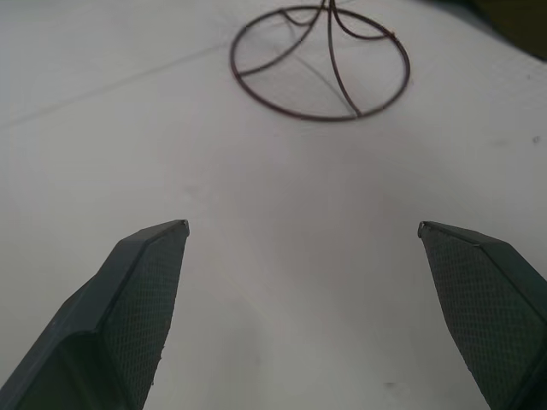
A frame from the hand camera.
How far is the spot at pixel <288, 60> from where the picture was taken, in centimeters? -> About 29.9 cm.
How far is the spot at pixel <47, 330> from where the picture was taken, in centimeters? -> About 5.8 cm.
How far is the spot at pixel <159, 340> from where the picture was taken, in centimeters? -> About 7.7 cm.
